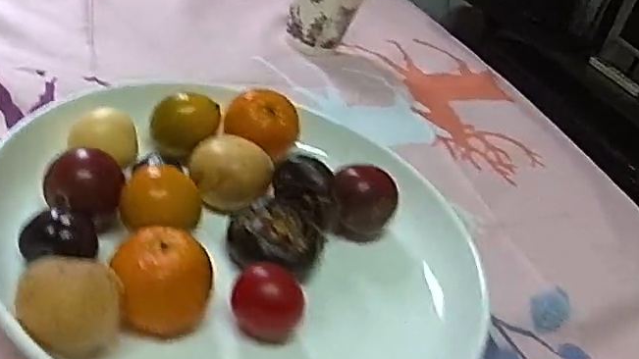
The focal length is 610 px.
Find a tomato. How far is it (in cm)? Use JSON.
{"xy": [269, 300], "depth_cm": 25.4}
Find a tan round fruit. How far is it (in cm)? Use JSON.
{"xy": [68, 300], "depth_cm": 21.1}
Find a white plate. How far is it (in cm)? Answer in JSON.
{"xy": [384, 349], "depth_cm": 28.2}
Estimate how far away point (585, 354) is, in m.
0.312
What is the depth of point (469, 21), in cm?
136.0
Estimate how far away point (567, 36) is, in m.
1.179
